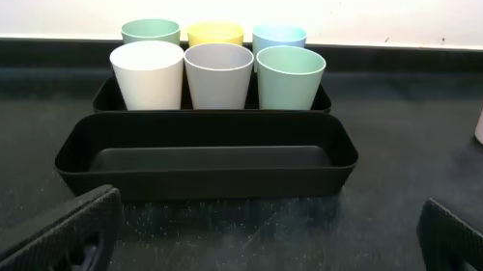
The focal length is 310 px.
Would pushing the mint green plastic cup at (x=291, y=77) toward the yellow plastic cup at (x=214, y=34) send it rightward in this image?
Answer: no
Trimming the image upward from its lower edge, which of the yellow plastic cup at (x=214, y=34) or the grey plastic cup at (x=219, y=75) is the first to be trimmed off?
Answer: the grey plastic cup
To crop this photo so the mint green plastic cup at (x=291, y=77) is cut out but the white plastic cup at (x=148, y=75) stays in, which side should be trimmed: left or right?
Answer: right
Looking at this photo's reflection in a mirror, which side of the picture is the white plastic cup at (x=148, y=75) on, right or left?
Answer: right
